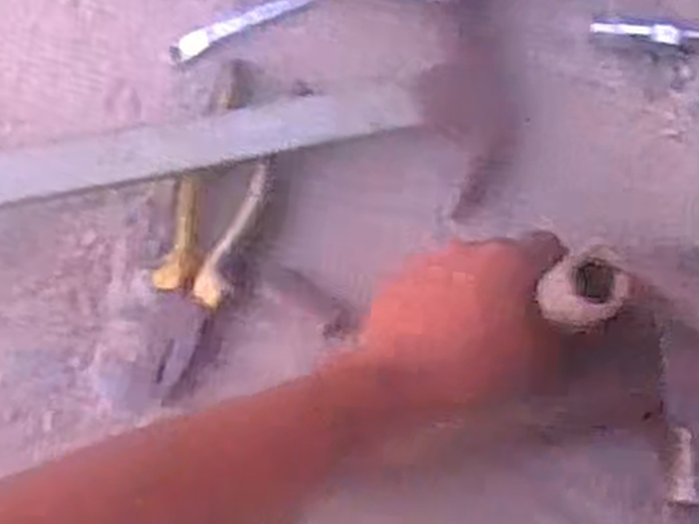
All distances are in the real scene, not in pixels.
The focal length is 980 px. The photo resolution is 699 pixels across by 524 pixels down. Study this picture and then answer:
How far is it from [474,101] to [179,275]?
193mm

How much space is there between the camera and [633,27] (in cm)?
55.8

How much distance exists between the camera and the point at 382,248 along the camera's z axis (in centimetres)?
57.4

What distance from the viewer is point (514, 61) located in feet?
1.850

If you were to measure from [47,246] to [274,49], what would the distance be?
6.90 inches

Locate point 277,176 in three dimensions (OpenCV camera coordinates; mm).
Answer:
(-34, -46, 584)

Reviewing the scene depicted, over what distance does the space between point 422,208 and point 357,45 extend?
0.329ft

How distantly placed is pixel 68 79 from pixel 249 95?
113 millimetres

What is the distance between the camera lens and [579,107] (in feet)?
1.842

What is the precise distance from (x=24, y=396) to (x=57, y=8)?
224 millimetres

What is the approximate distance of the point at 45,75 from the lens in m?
0.649

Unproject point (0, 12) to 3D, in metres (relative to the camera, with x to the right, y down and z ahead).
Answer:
(-0.185, -0.137, 0.654)

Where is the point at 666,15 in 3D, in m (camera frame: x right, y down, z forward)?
(0.182, -0.144, 0.555)

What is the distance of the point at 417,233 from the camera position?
57.1 cm

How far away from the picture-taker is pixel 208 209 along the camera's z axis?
23.35 inches

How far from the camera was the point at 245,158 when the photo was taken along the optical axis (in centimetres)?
58.4

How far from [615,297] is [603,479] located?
0.466 ft

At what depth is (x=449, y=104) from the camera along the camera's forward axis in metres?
0.569
